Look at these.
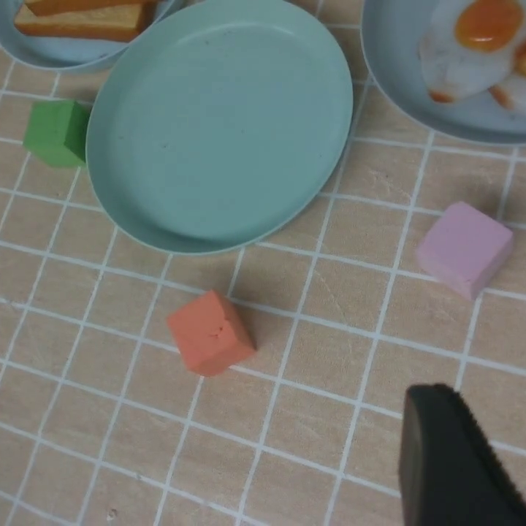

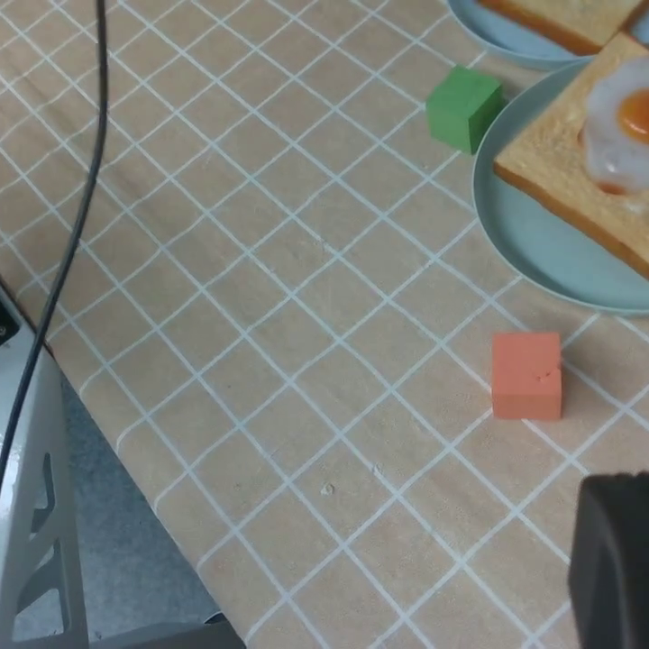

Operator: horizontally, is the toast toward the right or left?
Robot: right
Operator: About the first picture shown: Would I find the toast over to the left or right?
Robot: left
